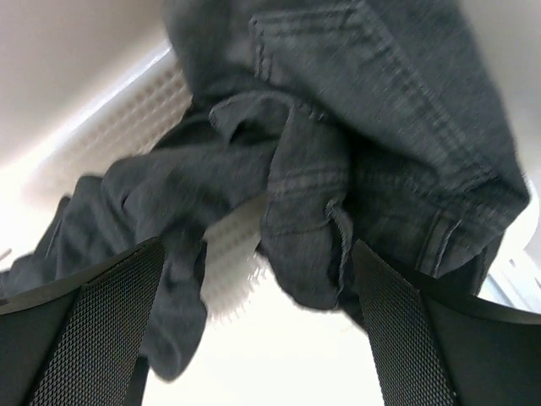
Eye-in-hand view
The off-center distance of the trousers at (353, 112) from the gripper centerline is 4.4 cm to the right.
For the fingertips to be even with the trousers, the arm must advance 5.0 cm.
